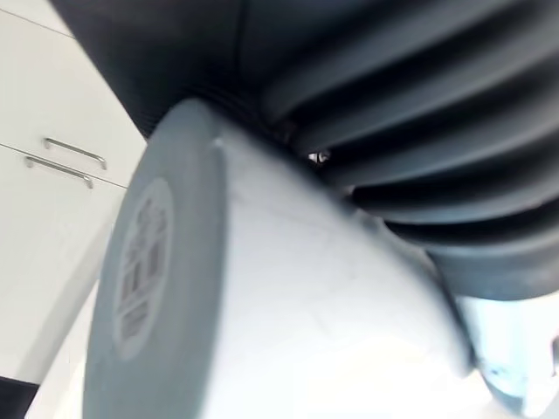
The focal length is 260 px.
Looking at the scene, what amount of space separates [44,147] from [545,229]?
794 millimetres

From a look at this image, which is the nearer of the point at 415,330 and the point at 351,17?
the point at 351,17

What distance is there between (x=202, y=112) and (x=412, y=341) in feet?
0.249

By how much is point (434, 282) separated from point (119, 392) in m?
0.085

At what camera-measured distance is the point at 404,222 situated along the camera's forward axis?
0.217 feet

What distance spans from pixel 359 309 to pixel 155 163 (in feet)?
0.212

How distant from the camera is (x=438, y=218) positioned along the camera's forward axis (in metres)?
0.060

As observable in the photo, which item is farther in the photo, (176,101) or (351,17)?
(176,101)

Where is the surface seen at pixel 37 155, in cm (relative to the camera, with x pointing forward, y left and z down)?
(56.2, 53.3, -13.2)

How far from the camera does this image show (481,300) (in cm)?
6.9

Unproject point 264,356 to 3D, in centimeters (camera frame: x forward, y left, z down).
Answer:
(4.7, 0.4, 2.5)

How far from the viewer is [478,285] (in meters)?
0.067

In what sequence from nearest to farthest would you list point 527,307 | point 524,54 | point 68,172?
1. point 524,54
2. point 527,307
3. point 68,172

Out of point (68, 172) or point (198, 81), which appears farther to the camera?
point (68, 172)

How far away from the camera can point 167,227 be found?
2.48 inches

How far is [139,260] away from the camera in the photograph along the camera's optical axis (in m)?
0.069

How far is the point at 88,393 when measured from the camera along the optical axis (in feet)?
0.242

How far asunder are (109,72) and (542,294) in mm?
117

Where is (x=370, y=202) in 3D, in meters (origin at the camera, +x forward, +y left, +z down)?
(0.066, -0.021, -0.004)

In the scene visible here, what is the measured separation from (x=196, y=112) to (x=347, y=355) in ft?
0.209

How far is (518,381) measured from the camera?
0.075m

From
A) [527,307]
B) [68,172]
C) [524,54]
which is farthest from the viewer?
[68,172]

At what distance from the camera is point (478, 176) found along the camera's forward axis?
0.179 feet
